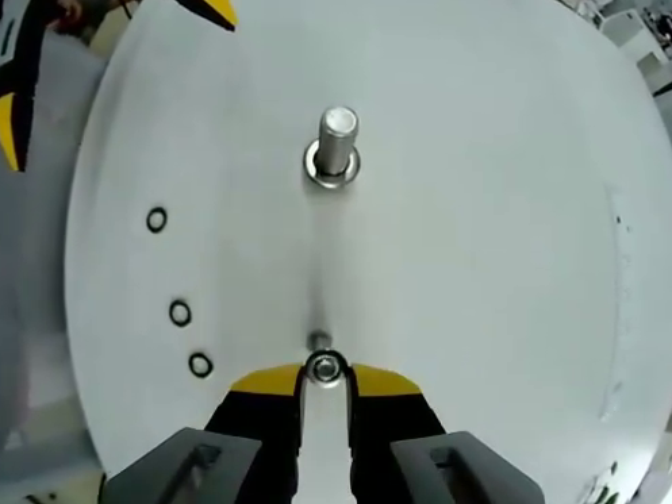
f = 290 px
Checking: how far is the small bolt at pixel (326, 368) from my camera right now? Use a full sentence. From the lens, the small bolt at pixel (326, 368) is about 12.6 cm away.
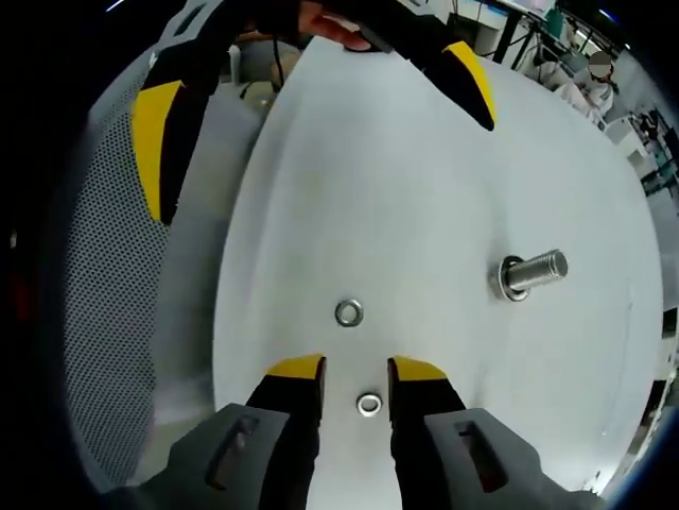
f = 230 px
Checking: how far is the table at pixel (424, 181) from my camera right now? Use a full sentence. From the lens, the table at pixel (424, 181) is about 17.5 cm away.
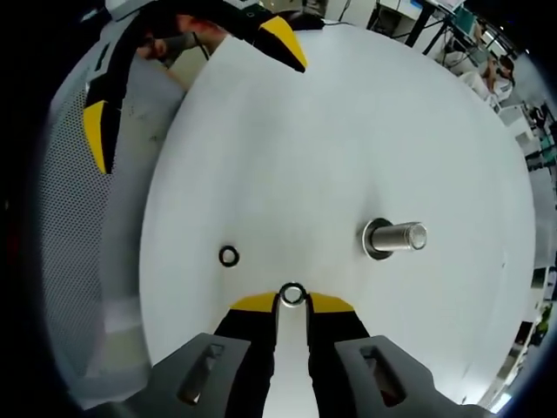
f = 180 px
Checking: how far is the flat silver metal washer at pixel (292, 293) from my camera right now? Use a full sentence. From the lens, the flat silver metal washer at pixel (292, 293) is about 12.5 cm away.
